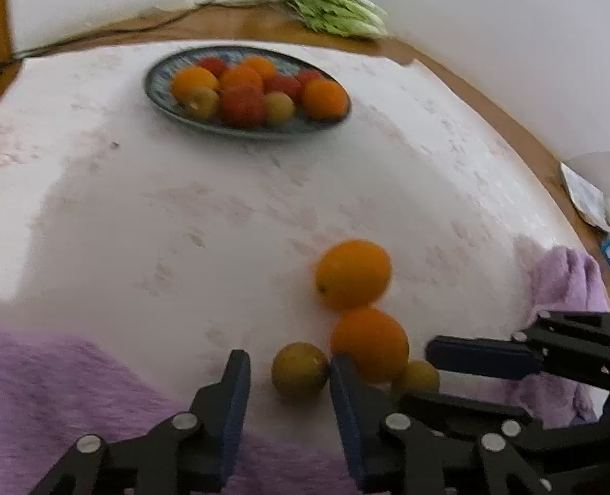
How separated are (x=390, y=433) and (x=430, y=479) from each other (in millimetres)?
18

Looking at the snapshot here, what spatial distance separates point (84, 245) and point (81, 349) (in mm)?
67

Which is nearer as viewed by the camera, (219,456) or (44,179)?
(219,456)

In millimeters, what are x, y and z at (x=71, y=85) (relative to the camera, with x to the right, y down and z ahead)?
(-218, -163, 219)

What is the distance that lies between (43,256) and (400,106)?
0.365m

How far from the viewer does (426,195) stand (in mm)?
244

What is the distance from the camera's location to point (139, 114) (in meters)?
0.209

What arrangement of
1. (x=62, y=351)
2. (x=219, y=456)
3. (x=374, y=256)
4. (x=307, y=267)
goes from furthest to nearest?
(x=307, y=267) → (x=374, y=256) → (x=62, y=351) → (x=219, y=456)

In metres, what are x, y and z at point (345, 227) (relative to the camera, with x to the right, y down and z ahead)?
(0.025, -0.012, 0.195)

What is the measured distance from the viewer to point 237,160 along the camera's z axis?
204 millimetres

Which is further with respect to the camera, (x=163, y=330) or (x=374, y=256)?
(x=374, y=256)

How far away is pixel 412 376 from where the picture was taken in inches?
4.99

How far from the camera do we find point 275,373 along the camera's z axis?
11.8 centimetres

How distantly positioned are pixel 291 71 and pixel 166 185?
0.658 ft

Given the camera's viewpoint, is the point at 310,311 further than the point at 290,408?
Yes

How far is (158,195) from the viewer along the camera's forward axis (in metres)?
0.169

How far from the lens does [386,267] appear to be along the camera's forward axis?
15.0 cm

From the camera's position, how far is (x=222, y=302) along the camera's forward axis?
0.470ft

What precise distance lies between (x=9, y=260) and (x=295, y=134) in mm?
196

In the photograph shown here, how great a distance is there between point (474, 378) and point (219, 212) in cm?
17.6

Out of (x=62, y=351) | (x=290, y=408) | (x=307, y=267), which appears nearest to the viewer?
(x=62, y=351)

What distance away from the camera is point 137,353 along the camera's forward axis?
118 mm

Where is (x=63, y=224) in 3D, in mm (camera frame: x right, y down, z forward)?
(-131, -16, 140)
